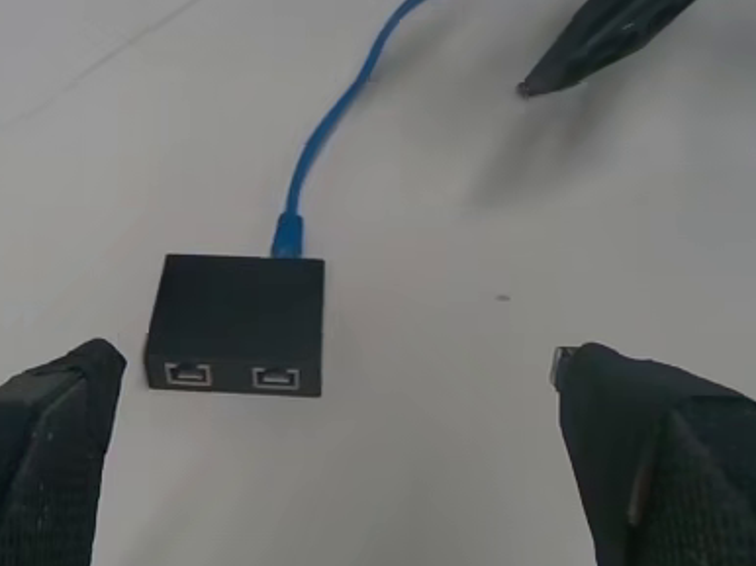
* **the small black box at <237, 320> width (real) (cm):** 5
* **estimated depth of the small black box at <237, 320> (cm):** 24
